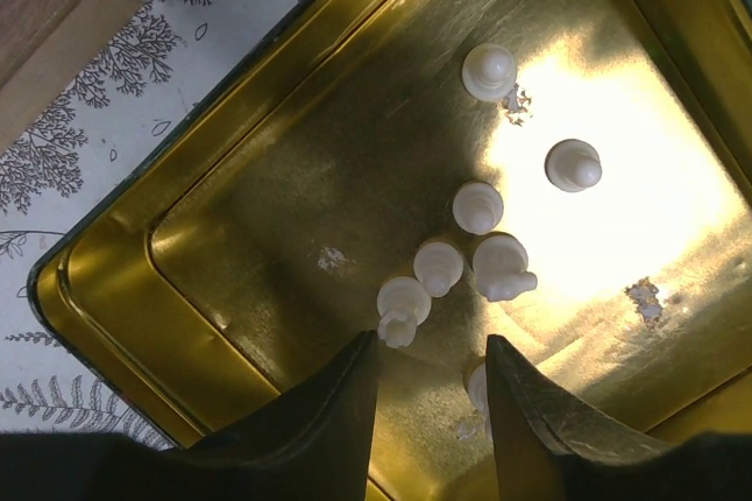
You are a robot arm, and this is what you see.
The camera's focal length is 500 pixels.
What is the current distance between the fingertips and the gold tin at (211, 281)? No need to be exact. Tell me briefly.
83 millimeters in a straight line.
